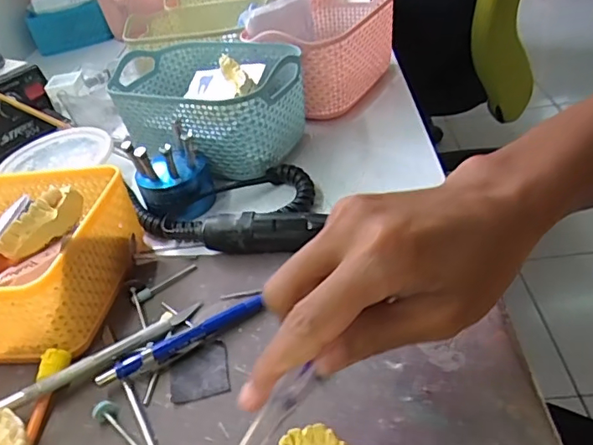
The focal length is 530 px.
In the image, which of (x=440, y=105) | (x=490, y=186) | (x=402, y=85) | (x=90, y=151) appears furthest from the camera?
(x=440, y=105)

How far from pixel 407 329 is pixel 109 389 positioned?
0.579 feet

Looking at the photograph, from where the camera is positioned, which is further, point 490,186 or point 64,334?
point 64,334

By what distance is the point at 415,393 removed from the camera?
0.905ft

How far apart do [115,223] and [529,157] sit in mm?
267

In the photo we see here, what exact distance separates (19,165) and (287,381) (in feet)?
1.22

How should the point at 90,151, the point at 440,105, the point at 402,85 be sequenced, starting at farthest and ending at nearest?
the point at 440,105 → the point at 402,85 → the point at 90,151

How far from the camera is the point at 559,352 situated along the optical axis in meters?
1.17

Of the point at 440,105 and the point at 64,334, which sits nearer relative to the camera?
the point at 64,334

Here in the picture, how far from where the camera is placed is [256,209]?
0.44 meters

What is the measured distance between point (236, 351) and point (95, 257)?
0.364 feet

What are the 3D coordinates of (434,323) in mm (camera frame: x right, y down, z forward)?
(57, 42, 227)

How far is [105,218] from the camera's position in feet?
1.17

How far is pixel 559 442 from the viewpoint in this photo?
0.817ft

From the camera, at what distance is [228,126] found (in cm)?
41.6

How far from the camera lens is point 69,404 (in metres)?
0.30

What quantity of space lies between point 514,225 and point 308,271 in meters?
0.10

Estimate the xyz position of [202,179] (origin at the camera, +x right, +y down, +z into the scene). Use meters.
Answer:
(-0.080, -0.036, 0.443)

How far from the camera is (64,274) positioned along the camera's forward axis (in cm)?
30.6

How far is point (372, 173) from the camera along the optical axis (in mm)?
443

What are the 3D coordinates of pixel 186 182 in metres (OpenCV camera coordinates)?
(-0.086, -0.032, 0.410)

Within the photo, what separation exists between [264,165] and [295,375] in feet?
0.85

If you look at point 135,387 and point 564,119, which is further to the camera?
point 564,119
